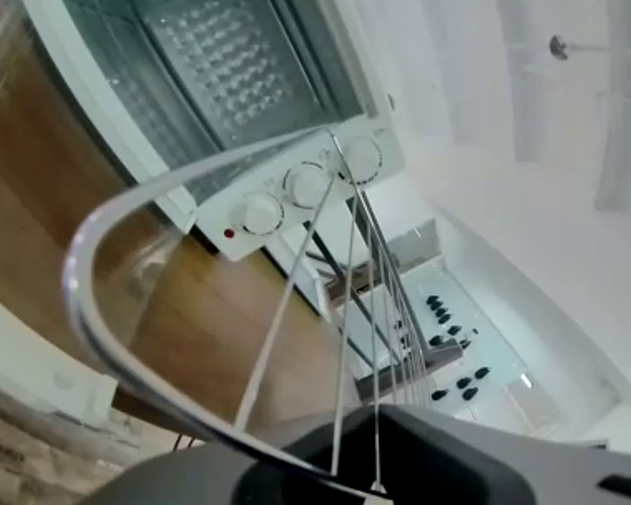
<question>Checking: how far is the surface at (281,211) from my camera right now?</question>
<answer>29.2 cm</answer>
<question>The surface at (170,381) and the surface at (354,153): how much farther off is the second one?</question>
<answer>9.2 cm</answer>
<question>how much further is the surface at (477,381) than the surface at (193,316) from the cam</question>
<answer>265.3 cm</answer>
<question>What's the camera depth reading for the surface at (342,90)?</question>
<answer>25.4 cm</answer>
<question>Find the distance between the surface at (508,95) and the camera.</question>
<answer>236.1 cm</answer>
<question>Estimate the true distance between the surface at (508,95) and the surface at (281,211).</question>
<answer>377.5 cm</answer>
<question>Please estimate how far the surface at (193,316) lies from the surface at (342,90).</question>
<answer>28.0 cm</answer>
